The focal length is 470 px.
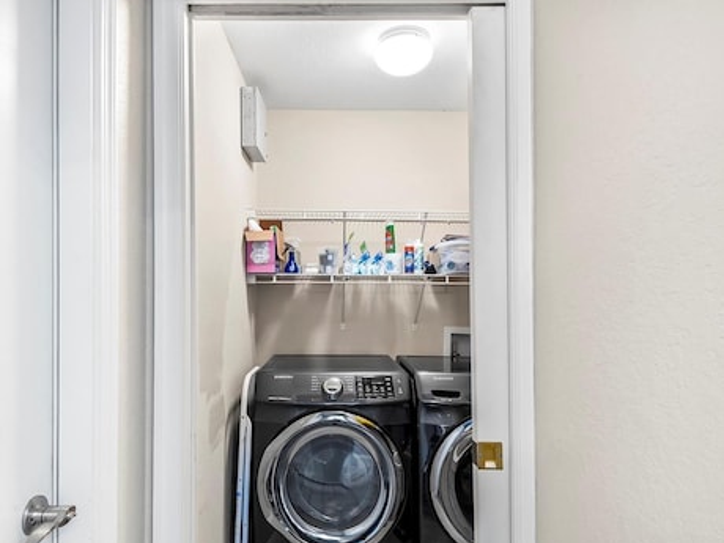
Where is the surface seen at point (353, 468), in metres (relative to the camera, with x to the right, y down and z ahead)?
(-0.04, 0.84, 1.96)

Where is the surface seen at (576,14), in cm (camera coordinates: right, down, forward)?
(41, -49, 96)

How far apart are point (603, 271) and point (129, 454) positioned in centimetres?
99

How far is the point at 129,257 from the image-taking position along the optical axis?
38.1 inches

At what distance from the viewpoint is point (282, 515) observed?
187 cm

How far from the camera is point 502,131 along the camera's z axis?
1.17m

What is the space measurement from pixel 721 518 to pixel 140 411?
1026 mm

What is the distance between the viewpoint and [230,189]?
1988mm

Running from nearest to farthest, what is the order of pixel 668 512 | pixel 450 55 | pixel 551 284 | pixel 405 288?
pixel 668 512 → pixel 551 284 → pixel 450 55 → pixel 405 288

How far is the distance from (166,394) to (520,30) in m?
1.19

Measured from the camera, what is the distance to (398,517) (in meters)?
1.91

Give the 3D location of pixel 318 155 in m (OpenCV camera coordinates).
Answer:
(-0.26, -0.68, 2.79)

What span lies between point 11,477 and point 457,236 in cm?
211

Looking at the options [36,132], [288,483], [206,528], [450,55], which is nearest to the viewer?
[36,132]

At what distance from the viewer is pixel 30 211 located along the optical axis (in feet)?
2.47

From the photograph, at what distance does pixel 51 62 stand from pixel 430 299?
7.37ft

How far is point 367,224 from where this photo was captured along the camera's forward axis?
2.74m

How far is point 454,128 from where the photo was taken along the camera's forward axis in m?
2.88

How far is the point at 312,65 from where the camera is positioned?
7.52 ft

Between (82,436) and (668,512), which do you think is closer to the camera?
(668,512)

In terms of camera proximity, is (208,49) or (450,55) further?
(450,55)

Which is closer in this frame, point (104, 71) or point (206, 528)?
point (104, 71)
